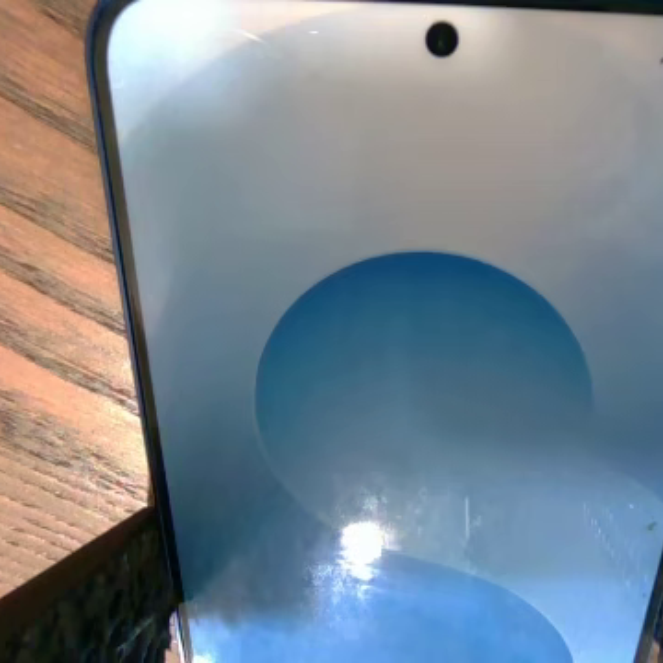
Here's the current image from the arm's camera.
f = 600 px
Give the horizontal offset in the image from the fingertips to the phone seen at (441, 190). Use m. Around 0.003 metres to the right.
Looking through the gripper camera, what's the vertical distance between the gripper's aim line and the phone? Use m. Estimate: 0.057 metres up.
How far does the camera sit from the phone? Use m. Roughly 0.066 metres.
